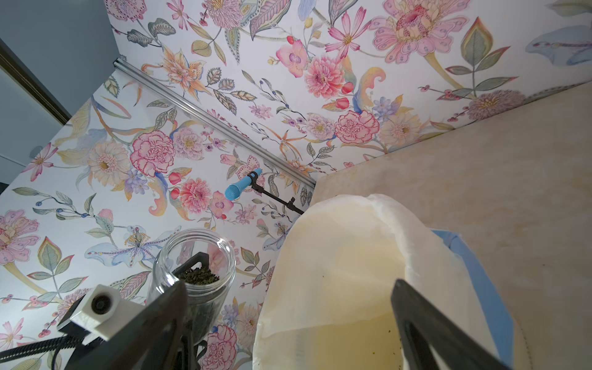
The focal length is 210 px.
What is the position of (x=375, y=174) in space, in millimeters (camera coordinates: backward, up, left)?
(-714, 10, -298)

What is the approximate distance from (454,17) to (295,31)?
30.3 cm

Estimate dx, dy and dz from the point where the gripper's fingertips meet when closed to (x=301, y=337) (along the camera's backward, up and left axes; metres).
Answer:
(-0.254, -0.200, -0.020)

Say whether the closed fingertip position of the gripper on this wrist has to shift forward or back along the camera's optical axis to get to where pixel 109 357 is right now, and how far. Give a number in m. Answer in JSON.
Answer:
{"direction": "back", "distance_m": 0.037}

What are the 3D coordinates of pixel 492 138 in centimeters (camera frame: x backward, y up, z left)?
(-45.0, 7.9, -44.4)

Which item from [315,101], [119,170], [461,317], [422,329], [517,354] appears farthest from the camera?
[119,170]

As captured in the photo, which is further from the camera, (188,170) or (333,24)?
(188,170)

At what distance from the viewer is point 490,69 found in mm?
399

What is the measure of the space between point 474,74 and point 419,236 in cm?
41.4

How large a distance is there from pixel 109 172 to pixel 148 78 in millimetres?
372

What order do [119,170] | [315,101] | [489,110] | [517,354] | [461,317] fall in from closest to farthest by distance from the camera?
1. [461,317]
2. [517,354]
3. [489,110]
4. [315,101]
5. [119,170]

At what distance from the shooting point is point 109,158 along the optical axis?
28.88 inches

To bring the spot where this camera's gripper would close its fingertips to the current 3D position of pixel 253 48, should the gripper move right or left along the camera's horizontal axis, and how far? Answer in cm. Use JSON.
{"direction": "left", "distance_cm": 9.5}

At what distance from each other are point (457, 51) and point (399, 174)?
31.5cm

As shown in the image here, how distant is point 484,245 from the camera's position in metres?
0.38

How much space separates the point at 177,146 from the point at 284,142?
17.29 inches

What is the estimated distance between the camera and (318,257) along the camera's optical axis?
1.274 ft

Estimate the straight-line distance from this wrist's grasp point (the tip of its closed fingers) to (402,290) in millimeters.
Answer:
49

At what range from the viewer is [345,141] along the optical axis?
0.73 m

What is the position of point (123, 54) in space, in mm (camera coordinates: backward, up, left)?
(-770, 426, 618)

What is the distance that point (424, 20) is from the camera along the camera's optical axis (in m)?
0.37

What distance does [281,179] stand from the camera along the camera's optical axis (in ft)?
3.42

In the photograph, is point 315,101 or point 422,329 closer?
point 422,329

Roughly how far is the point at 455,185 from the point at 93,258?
41.31 inches

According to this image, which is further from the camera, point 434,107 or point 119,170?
point 119,170

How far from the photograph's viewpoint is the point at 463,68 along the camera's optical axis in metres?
0.41

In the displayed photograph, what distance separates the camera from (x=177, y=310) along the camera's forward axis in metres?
0.09
